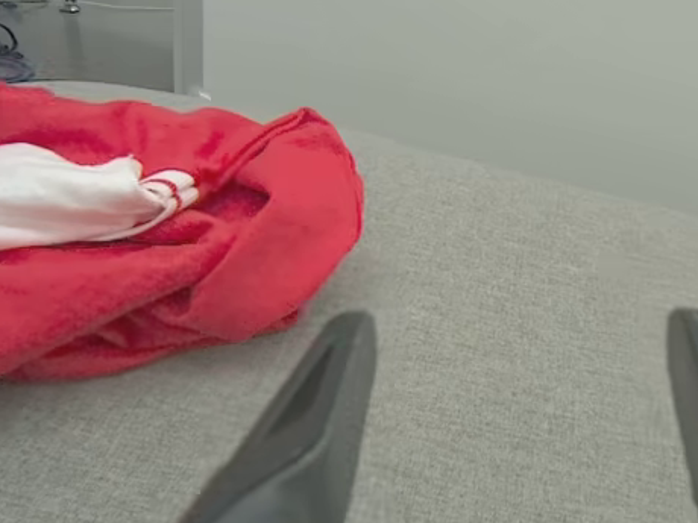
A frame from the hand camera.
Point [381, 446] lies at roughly 24.8 centimetres from the camera.
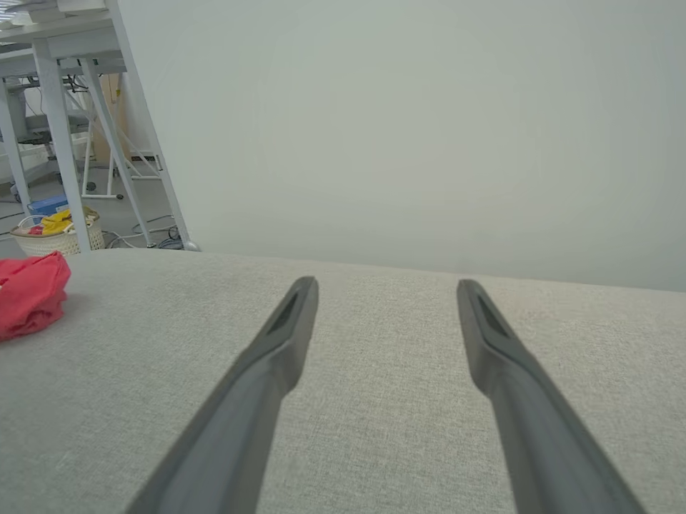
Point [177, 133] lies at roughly 75.7 centimetres from the camera.
